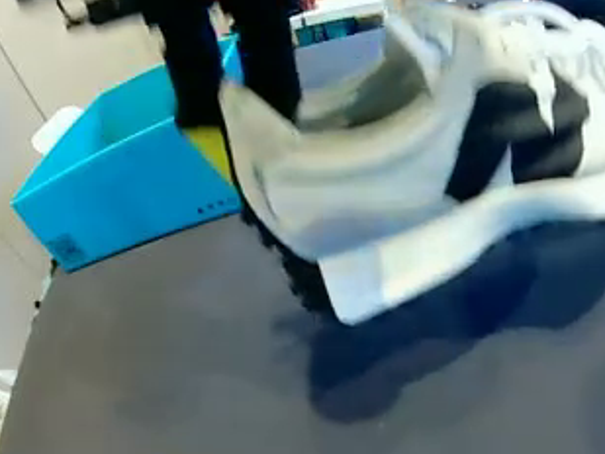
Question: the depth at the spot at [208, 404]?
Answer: 12.0 in

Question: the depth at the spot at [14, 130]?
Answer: 74.5 in

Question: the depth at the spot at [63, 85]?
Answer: 85.4 in

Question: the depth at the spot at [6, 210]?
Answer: 68.4 in

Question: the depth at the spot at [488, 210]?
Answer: 7.2 in

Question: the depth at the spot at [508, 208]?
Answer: 7.2 in

